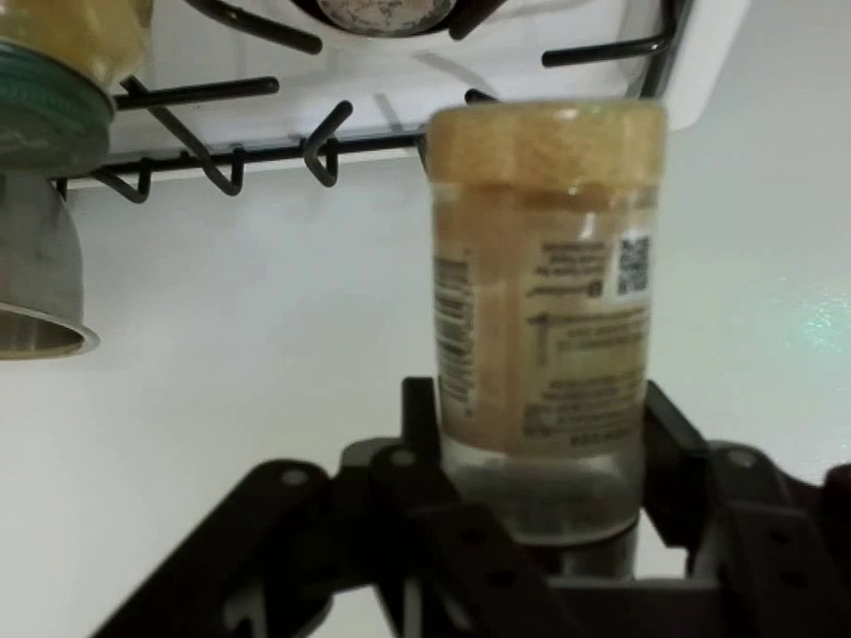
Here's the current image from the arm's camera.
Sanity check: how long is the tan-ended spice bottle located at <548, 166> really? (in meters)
0.08
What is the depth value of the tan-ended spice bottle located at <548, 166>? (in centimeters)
11
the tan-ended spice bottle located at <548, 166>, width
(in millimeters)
39
